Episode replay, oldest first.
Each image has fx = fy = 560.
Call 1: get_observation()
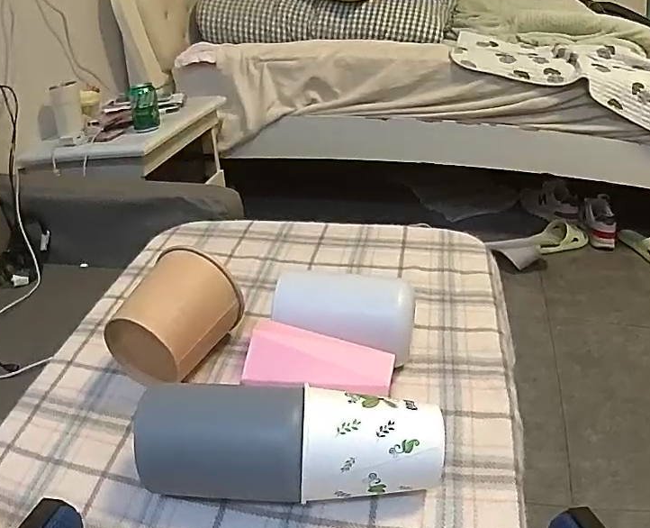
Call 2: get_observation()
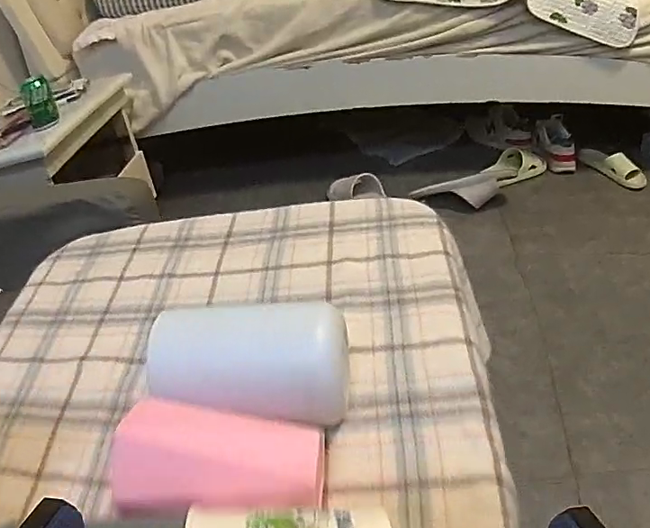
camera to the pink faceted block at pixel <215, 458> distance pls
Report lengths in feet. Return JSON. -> {"estimate_ft": 0.8}
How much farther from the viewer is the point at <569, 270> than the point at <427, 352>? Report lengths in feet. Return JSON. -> {"estimate_ft": 2.8}
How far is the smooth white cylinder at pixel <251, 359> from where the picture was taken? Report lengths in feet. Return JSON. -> {"estimate_ft": 0.9}
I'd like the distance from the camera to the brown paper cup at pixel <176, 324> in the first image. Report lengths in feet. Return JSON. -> {"estimate_ft": 1.3}
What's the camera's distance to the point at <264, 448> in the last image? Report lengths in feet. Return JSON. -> {"estimate_ft": 0.8}
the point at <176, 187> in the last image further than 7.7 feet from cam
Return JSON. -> {"estimate": false}
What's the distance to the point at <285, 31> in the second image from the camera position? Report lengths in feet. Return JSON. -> {"estimate_ft": 4.5}
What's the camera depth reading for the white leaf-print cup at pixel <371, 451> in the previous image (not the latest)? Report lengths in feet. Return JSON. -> {"estimate_ft": 1.0}
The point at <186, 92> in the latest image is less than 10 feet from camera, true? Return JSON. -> {"estimate": true}
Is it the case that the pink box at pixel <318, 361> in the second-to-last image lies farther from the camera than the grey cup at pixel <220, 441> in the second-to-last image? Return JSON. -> {"estimate": true}
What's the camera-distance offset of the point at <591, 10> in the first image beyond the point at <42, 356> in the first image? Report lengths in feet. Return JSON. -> {"estimate_ft": 3.7}
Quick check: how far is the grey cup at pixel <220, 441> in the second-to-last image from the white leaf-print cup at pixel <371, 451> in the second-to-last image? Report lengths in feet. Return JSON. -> {"estimate_ft": 0.3}
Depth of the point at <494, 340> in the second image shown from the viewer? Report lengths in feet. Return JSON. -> {"estimate_ft": 3.5}
